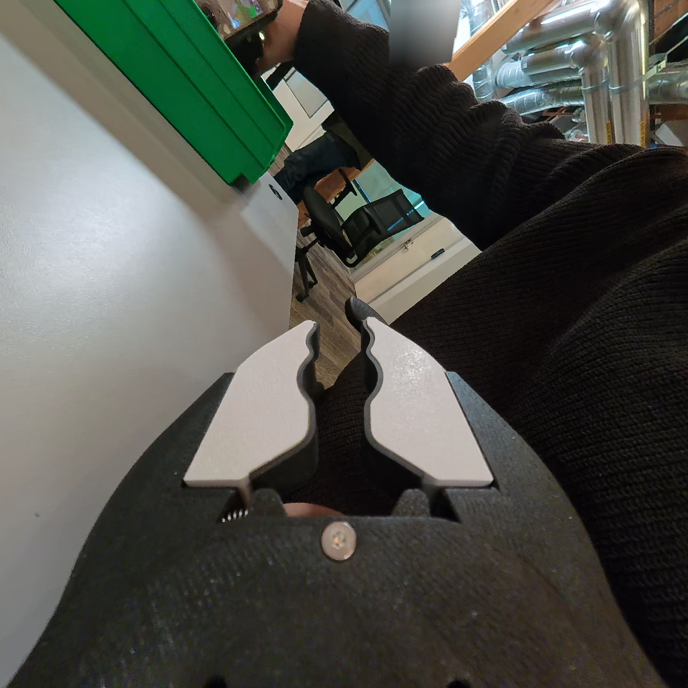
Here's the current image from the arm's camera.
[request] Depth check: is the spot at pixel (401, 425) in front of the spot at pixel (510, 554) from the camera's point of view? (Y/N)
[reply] N
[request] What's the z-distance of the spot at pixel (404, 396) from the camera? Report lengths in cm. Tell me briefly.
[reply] Approximately 8 cm.
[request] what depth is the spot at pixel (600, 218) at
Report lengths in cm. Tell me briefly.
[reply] Estimated at 25 cm.
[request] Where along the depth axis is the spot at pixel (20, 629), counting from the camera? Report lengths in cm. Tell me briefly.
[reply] Estimated at 8 cm.
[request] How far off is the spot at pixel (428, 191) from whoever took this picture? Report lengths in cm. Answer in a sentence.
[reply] It's roughly 40 cm from the lens.
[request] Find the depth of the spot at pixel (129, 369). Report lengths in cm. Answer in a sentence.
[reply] It's about 14 cm away.
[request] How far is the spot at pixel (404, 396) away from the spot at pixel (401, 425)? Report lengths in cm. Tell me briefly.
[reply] Looks like 1 cm.
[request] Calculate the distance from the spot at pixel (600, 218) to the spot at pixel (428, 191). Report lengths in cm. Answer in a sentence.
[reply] It's about 21 cm.
